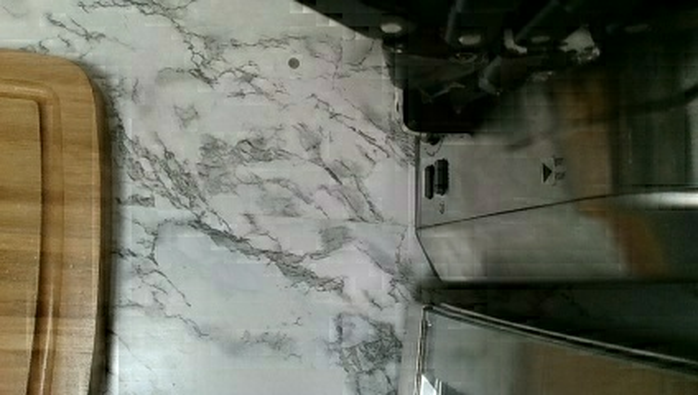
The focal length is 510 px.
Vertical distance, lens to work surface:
276 millimetres
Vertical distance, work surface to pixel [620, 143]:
160 millimetres
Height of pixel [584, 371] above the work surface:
146 millimetres
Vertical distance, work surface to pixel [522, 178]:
125 millimetres
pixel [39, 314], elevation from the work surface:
19 millimetres
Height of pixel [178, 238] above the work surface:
0 millimetres
